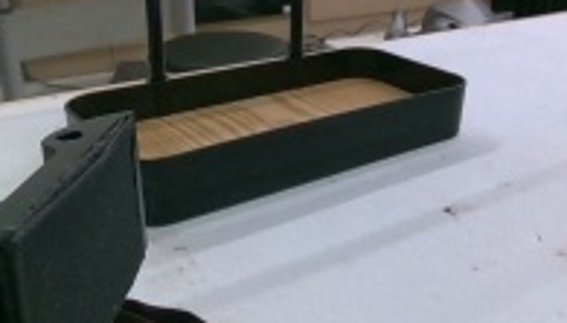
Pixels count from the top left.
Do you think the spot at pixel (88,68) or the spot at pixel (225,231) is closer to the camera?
spot at pixel (225,231)
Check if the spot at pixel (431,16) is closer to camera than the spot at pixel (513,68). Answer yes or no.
No
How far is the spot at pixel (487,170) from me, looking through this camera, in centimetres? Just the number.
30.9
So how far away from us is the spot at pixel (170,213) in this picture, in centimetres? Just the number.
26.4
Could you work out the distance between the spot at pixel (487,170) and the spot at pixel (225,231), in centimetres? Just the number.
13.5
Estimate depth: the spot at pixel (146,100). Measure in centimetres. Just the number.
34.9
